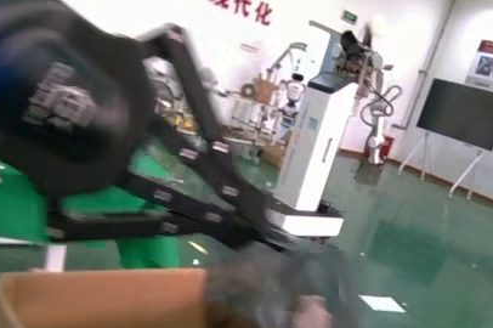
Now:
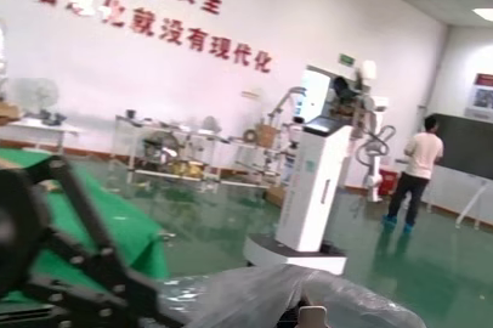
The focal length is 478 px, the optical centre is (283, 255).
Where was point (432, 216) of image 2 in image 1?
[426, 184]
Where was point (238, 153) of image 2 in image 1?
[235, 108]
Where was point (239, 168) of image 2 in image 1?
[235, 124]
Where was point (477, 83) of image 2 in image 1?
[481, 49]
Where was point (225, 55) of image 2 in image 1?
[224, 3]
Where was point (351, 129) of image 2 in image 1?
[357, 87]
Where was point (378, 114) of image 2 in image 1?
[385, 73]
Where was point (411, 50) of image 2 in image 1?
[416, 11]
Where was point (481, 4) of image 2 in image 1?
out of view
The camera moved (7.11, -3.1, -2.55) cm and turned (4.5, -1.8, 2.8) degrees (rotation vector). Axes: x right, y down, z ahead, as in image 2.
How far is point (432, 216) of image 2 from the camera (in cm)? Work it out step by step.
Same point in image 1: (426, 184)
Lens distortion: small
With the camera's turn undone = (426, 184) rotated by (-4.5, 1.8, -2.8) degrees = (438, 214)
Shift in x = 438 - 432 = 6 px, too small to triangulate
Depth ≈ 718.0 cm
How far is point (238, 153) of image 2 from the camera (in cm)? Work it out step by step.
Same point in image 1: (235, 108)
Lens distortion: small
With the camera's turn undone = (235, 108) rotated by (-4.5, 1.8, -2.8) degrees = (245, 151)
Shift in x = 245 - 238 = 7 px, too small to triangulate
Depth ≈ 635.9 cm
